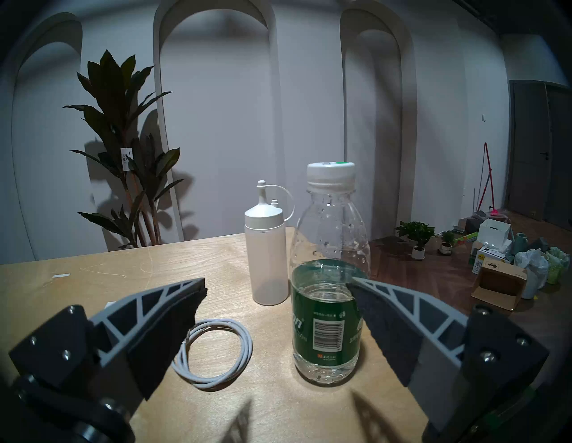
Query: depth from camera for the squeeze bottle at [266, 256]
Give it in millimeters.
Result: approx. 264 millimeters
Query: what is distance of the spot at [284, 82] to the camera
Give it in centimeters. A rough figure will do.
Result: approx. 141 centimeters
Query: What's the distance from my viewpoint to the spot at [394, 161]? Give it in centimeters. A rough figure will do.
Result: approx. 208 centimeters
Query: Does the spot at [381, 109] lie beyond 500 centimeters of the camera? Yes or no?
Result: no
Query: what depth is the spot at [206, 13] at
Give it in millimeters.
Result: approx. 1282 millimeters
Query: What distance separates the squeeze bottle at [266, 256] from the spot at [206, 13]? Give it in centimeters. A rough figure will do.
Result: approx. 191 centimeters
